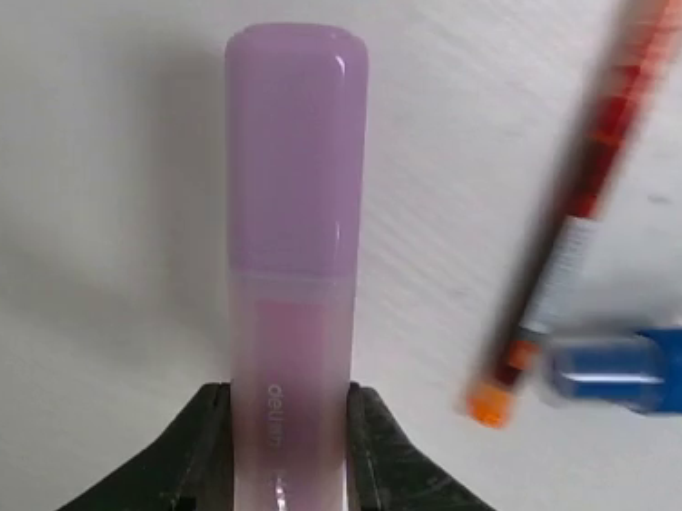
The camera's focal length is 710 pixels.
camera-nearest of the spot at pixel <274, 484> and the spot at pixel <289, 140>	The spot at pixel <289, 140>.
front-most of the spot at pixel <253, 334>, the spot at pixel <662, 44>	The spot at pixel <253, 334>.
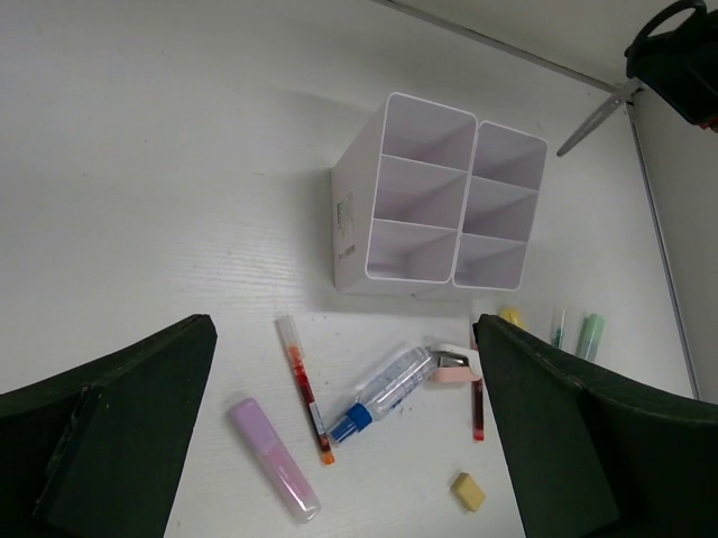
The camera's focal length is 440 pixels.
camera-nearest of the spot at pixel <158, 56> and the spot at pixel <40, 295>	The spot at pixel <40, 295>.
front-most of the spot at pixel <416, 86>, the spot at pixel <38, 237>	The spot at pixel <38, 237>.
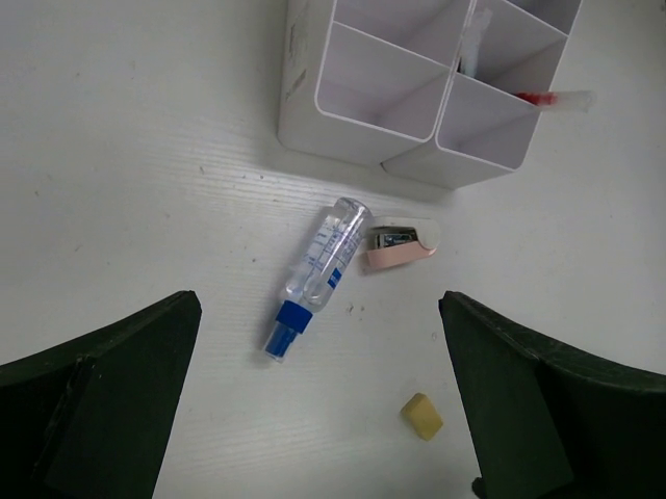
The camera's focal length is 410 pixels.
camera-nearest of the spot at pixel <170, 26> and the spot at pixel <18, 36>	The spot at pixel <18, 36>.
